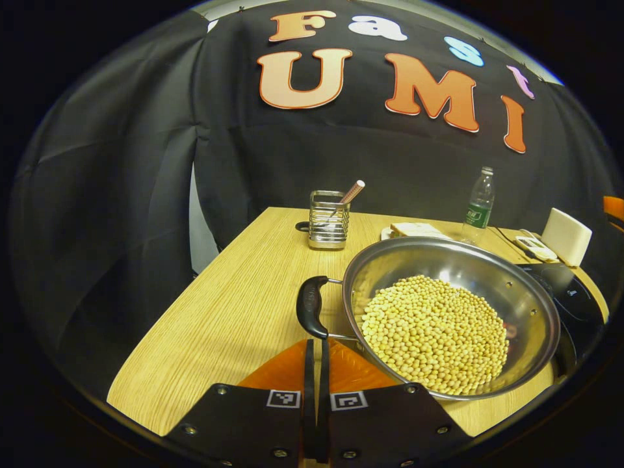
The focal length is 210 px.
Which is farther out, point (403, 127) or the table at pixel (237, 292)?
Point (403, 127)
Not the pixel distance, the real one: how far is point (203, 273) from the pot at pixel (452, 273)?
Roughly 38.1 cm
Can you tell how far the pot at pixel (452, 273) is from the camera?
Roughly 26.2 cm
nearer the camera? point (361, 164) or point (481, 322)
Point (481, 322)
